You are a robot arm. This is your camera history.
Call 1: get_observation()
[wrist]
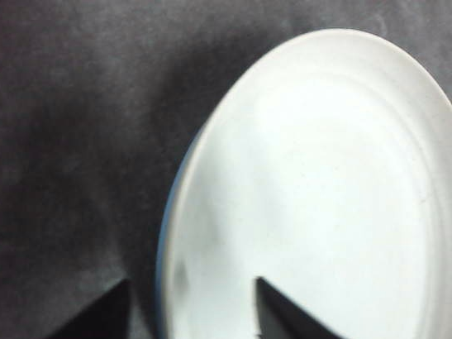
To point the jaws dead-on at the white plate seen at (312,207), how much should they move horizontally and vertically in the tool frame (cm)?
5.8 centimeters to the right and 0.2 centimeters up
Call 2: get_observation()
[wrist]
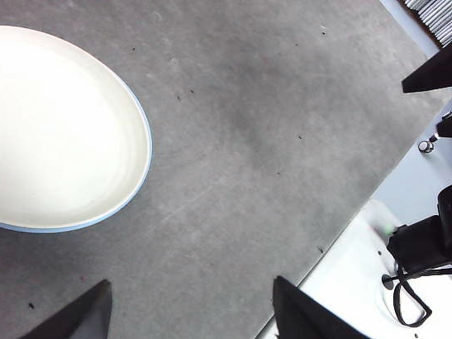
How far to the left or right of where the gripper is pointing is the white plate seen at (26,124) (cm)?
14.1 centimeters to the left
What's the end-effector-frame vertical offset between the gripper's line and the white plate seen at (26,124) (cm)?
1.9 centimeters up
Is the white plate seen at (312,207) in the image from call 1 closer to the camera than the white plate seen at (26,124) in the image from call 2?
yep
